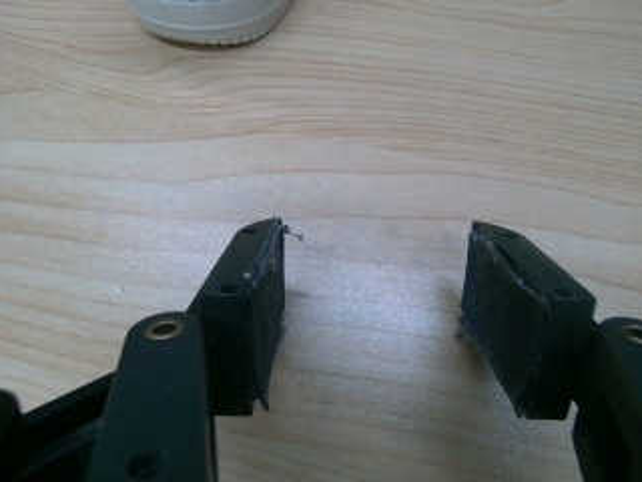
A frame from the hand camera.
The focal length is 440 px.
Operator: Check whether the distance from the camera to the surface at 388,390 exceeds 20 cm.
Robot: nope
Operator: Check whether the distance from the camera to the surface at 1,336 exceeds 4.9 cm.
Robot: yep
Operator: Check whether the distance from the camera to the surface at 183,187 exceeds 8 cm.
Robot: yep
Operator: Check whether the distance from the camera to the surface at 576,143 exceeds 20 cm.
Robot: nope
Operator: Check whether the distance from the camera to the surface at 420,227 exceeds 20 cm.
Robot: nope
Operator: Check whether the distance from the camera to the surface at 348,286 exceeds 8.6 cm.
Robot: yep
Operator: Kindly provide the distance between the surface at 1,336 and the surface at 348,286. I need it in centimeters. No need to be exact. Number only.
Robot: 9
